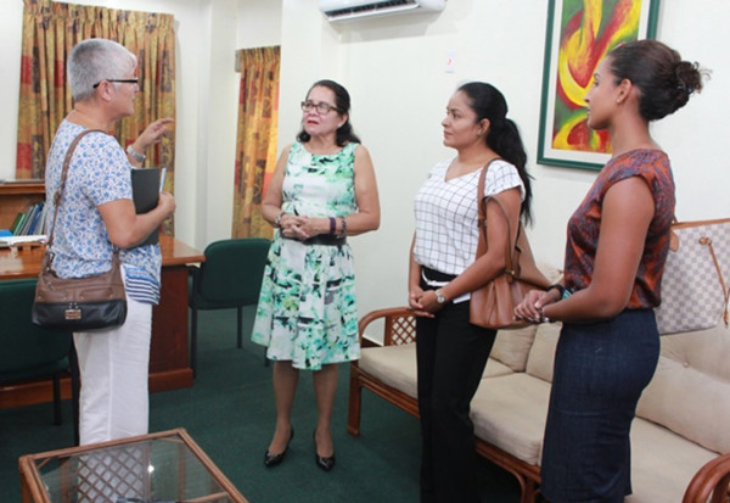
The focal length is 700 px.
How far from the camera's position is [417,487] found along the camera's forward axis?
2703 millimetres

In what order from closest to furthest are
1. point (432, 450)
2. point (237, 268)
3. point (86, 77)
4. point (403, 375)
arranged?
point (86, 77) < point (432, 450) < point (403, 375) < point (237, 268)

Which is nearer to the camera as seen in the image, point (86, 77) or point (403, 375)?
point (86, 77)

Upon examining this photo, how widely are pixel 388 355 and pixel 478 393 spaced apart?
0.52 m

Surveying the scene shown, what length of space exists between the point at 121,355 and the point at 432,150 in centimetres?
232

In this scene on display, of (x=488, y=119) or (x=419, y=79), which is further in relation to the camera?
(x=419, y=79)

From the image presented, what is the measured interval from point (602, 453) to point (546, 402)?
1.01 meters

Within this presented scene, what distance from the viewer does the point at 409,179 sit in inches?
162

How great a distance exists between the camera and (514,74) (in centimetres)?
338

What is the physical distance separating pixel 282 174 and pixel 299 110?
2.07 m

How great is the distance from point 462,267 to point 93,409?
1.20m

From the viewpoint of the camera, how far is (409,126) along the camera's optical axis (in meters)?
4.08

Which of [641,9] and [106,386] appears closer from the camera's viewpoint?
[106,386]

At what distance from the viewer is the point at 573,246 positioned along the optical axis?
1604mm

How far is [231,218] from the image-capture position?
6.35m

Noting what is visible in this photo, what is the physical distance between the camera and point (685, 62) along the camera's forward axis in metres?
1.50

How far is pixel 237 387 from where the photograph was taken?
367 centimetres

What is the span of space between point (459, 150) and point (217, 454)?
1.62 metres

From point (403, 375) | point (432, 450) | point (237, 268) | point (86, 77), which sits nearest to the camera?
point (86, 77)

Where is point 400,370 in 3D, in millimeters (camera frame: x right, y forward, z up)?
(148, 2869, -492)

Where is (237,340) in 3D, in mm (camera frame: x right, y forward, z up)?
(-802, 4391, -560)

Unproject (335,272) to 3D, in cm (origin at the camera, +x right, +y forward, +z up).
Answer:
(-11, 264, -8)

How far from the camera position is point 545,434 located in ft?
5.57
